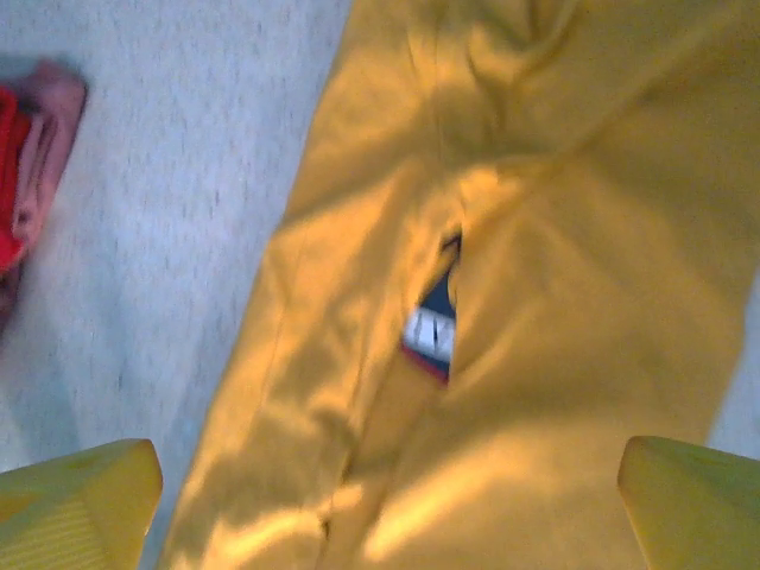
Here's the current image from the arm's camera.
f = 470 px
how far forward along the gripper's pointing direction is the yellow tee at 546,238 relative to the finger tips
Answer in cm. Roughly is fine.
17 cm along the approach axis.
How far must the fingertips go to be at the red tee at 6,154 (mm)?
Distance is 369 mm.
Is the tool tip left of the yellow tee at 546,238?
yes
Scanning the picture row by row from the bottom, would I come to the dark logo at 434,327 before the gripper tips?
No.
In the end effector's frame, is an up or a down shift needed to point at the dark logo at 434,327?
Go down.
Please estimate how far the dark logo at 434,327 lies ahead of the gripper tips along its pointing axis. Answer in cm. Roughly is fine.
It's 15 cm.
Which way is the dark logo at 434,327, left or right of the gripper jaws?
From what I can see, right.
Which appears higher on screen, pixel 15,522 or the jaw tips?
In the image, the jaw tips appear higher than pixel 15,522.
